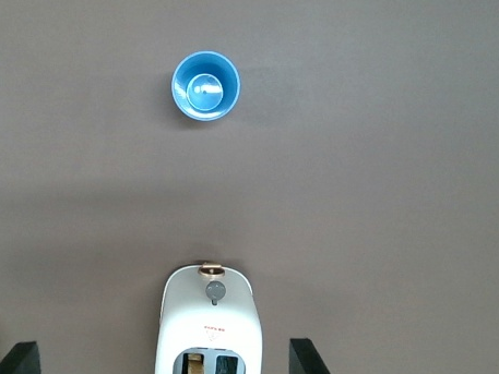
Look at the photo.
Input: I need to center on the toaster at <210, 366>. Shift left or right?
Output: From what I can see, right.
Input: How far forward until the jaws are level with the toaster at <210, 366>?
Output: Estimated 0.334 meters.
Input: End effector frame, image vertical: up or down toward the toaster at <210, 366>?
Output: Down, as the camera sees it.
